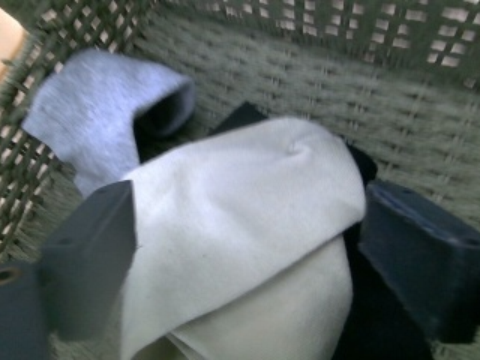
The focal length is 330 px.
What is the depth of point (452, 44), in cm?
15.9
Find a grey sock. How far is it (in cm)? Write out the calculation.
Location: (102, 113)
Edge pixels: (56, 154), (158, 63)
Span in pixels = sqrt((158 - 56)^2 + (154 - 63)^2) = 137 px
Physical span: about 7.4 cm
Distance from the camera = focal length * physical span / span in pixels = 330 * 7.4 / 137 = 17.8 cm
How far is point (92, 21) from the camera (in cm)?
19.0
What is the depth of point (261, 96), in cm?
19.9
